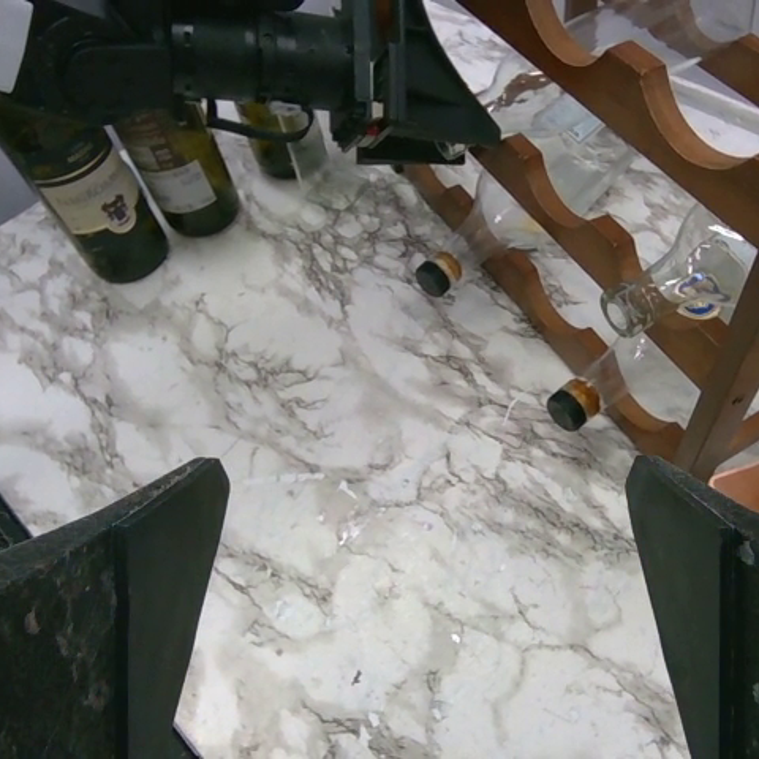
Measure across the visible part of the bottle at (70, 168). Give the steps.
Physical size ≈ 6.9 cm
Endpoints: (38, 193), (110, 139)
Apparent size = √((110 - 38)² + (193 - 139)²) = 90 px
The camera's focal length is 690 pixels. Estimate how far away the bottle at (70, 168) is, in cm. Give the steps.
Distance = focal length × physical size / apparent size = 690 × 6.9 / 90 = 52.9 cm
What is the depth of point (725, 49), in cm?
51.6
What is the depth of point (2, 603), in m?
0.075
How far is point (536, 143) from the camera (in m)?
0.549
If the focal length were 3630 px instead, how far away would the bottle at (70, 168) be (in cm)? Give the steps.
Distance = focal length × physical size / apparent size = 3630 × 6.9 / 90 = 278.3 cm
